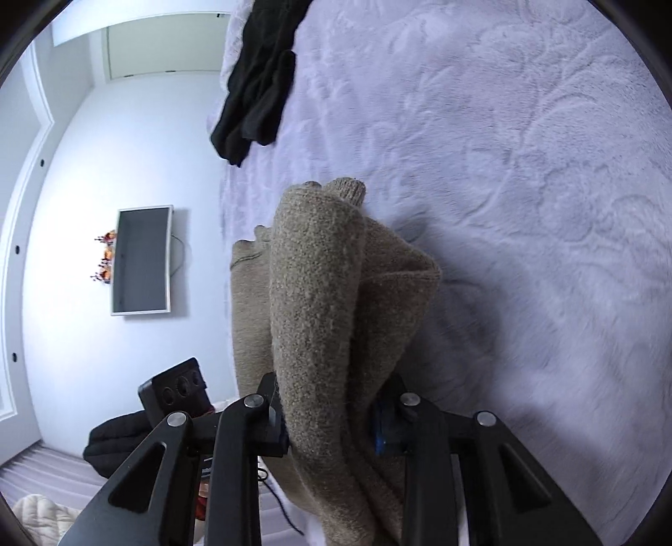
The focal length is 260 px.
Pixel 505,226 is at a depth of 9 cm.
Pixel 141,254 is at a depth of 133 cm.
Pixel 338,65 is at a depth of 19 cm.
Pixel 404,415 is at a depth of 8 cm.
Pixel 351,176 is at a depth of 18 cm.
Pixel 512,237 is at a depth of 8 cm.
